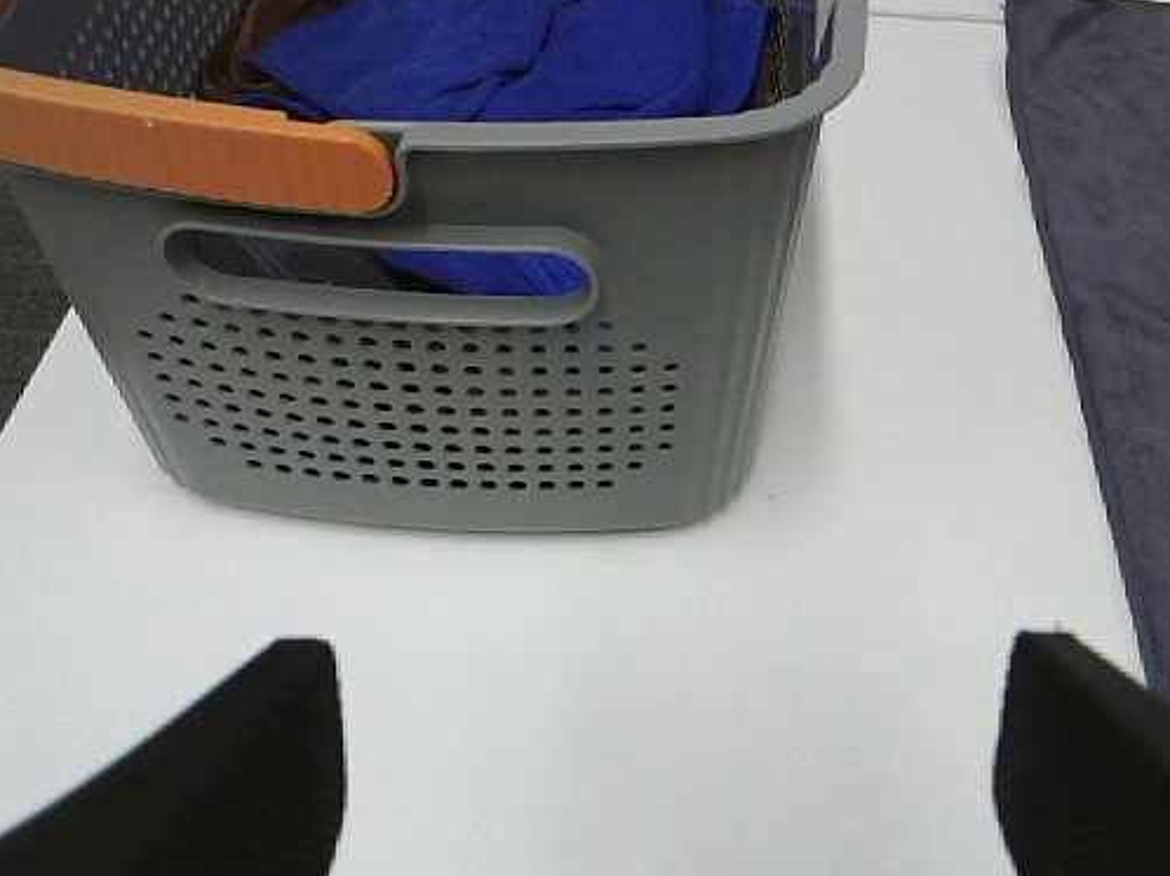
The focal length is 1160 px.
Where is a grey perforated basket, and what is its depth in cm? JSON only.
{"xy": [597, 407], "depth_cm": 37.6}
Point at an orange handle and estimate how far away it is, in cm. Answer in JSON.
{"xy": [200, 149], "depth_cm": 29.0}
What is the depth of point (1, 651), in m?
0.40
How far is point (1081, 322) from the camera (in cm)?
52.4
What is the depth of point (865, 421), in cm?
48.2
